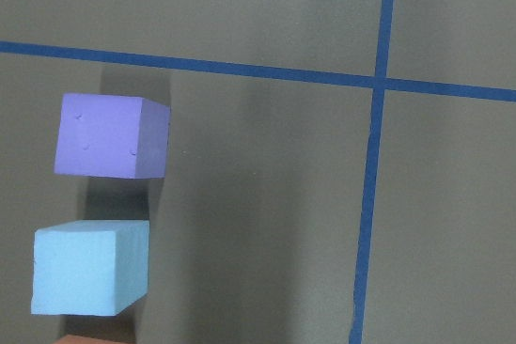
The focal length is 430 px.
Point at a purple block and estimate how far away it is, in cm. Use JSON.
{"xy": [111, 134], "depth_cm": 31.7}
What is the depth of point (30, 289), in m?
0.369
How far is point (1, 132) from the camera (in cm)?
38.4
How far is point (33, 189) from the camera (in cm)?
37.7
